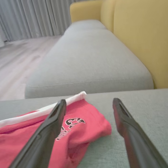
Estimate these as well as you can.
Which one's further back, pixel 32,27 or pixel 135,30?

pixel 32,27

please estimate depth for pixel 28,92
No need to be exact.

49 cm

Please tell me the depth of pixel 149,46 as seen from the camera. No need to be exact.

52 cm

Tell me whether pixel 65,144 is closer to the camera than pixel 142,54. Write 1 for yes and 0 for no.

1

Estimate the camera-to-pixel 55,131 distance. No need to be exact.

8 cm

